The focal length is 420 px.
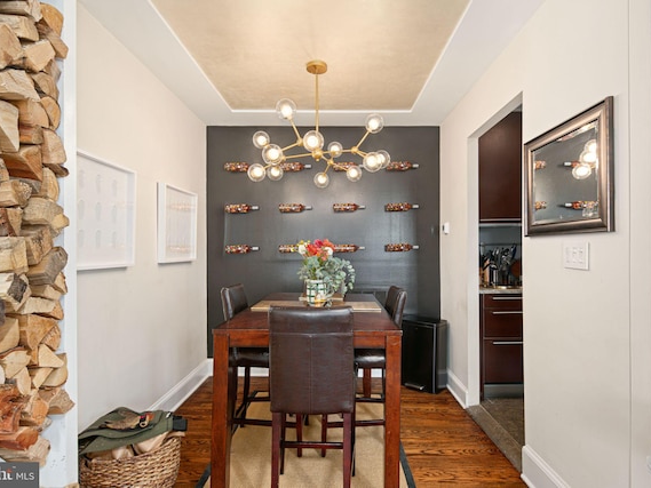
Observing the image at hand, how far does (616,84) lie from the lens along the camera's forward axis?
1.61 meters

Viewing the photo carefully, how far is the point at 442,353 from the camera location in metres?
3.88

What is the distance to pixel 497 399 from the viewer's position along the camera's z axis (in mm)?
3545

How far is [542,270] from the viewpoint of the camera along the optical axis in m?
2.20

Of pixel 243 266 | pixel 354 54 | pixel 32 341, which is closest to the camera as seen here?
pixel 32 341

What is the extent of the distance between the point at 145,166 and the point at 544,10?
8.54ft

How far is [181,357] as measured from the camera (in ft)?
12.0

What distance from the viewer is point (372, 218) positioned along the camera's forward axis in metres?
4.35

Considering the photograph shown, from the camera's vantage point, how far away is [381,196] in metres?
4.35

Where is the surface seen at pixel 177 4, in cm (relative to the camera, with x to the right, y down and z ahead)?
(-78, -127, 221)

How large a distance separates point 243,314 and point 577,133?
2045 mm

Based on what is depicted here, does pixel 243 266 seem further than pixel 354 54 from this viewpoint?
Yes

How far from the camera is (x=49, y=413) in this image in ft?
4.31

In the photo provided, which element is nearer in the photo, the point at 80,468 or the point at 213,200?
the point at 80,468

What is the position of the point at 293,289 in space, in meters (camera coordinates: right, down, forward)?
(-0.33, 0.48, 4.36)

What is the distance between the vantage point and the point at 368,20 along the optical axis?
93.6 inches

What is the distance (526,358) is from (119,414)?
227cm

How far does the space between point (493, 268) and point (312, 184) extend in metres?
1.96

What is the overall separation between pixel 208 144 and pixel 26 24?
3271mm

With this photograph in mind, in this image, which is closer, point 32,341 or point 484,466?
point 32,341

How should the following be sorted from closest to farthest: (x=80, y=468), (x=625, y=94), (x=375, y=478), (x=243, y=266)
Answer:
(x=625, y=94) → (x=80, y=468) → (x=375, y=478) → (x=243, y=266)

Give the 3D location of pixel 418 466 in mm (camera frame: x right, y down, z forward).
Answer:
(550, 1324, 2486)

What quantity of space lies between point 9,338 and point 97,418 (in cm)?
141
